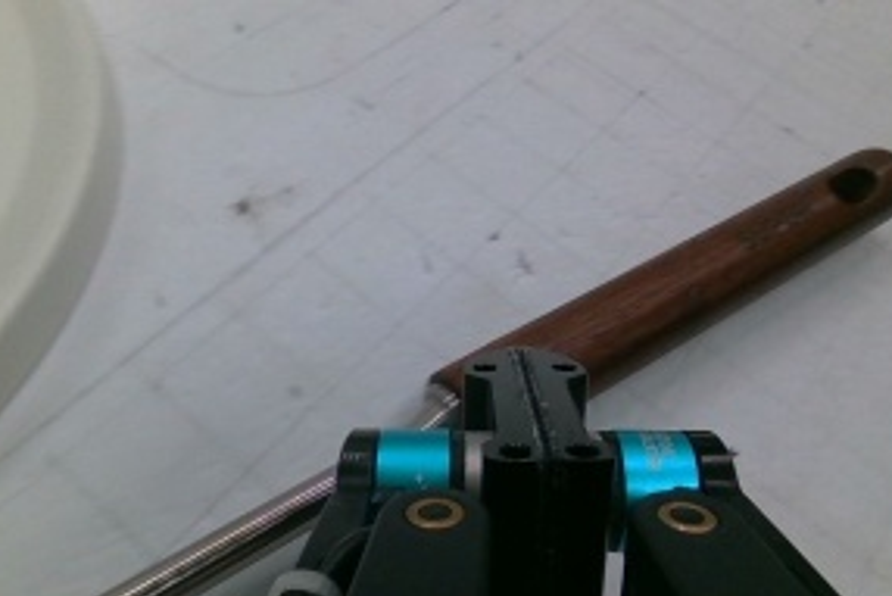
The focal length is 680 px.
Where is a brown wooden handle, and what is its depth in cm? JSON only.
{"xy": [619, 322], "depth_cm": 11.9}
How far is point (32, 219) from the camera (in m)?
0.120
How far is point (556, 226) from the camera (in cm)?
15.1
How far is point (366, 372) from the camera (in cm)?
12.6
